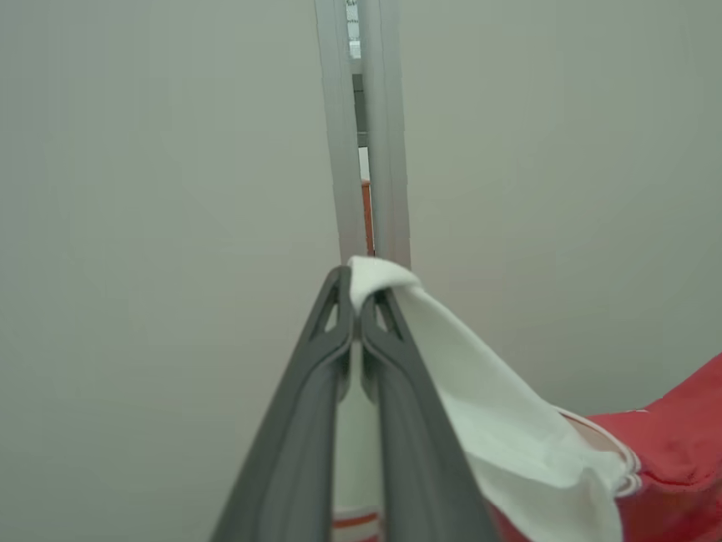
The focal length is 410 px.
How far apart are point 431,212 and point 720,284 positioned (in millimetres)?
502

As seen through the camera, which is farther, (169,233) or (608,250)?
(608,250)

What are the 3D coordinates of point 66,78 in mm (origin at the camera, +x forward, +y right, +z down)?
(309, -241, -157)

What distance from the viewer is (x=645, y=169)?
0.524 metres

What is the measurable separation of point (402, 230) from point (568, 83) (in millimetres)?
262

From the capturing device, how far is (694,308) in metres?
0.605

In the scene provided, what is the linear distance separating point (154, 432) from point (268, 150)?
0.963 ft

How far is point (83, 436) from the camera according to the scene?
36.6 cm

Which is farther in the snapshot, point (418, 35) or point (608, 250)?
point (608, 250)

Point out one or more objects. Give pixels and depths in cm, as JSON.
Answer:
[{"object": "pale post", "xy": [386, 139], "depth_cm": 40.9}]

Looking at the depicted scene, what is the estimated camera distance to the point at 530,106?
454 millimetres

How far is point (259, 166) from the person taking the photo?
1.221 ft

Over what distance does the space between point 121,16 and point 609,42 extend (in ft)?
1.707

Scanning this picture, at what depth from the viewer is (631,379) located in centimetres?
59.0

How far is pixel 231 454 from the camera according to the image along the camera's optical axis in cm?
41.8

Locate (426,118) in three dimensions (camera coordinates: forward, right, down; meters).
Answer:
(0.418, 0.067, -0.158)

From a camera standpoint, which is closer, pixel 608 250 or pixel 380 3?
pixel 380 3

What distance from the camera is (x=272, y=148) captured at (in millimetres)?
373
